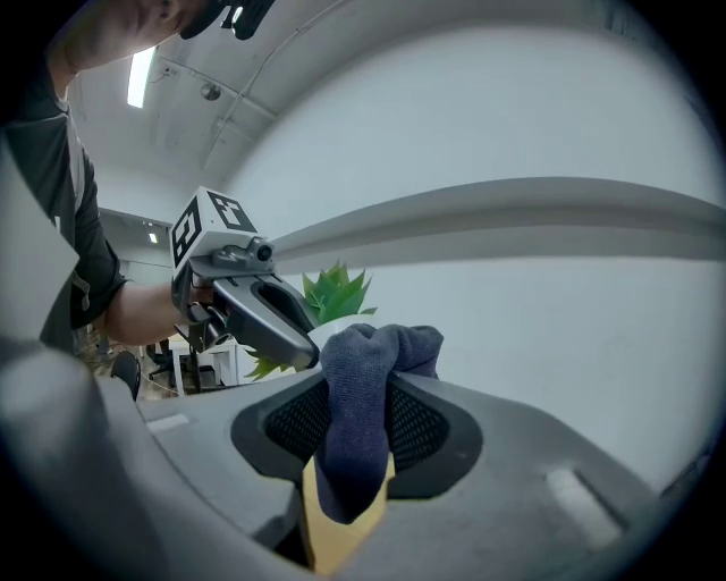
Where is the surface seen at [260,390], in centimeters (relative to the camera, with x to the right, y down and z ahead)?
(-4.7, 4.8, 6.6)

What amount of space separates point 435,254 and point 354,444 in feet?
1.806

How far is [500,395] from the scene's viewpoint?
378 mm

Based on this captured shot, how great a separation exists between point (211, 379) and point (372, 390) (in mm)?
2903

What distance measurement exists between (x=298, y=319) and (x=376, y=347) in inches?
3.79

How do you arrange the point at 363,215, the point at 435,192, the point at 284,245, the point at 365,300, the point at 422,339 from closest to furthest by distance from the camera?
the point at 422,339 < the point at 435,192 < the point at 363,215 < the point at 365,300 < the point at 284,245

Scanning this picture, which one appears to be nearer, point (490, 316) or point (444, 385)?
point (444, 385)

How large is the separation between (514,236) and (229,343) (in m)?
2.112

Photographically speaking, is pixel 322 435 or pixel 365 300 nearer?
pixel 322 435

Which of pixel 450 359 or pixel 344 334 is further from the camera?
pixel 450 359

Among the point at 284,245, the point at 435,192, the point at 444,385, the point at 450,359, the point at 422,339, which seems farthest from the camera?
the point at 284,245

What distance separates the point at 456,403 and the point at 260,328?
0.132m

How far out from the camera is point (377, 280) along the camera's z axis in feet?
2.102

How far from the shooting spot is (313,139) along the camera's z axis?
73.3cm

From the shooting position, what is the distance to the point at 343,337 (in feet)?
0.298

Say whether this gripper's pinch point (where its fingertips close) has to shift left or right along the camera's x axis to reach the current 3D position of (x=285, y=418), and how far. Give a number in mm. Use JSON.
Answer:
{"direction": "left", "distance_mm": 25}

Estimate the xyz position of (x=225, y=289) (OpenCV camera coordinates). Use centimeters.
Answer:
(-10.7, 0.1, 11.5)

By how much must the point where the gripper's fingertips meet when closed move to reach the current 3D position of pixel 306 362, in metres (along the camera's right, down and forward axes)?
(-0.035, 0.005, 0.018)

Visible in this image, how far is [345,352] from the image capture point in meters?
0.086

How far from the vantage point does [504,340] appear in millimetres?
397

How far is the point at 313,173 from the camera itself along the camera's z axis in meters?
0.680

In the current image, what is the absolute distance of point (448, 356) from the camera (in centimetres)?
48.1

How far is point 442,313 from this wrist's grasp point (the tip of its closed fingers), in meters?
0.478

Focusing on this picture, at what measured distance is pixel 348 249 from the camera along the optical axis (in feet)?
2.380

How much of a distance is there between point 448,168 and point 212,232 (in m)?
0.513

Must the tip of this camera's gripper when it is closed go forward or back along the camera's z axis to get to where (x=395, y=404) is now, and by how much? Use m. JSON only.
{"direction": "back", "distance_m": 0.023}

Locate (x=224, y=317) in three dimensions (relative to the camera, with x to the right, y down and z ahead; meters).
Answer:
(-0.123, 0.026, 0.129)
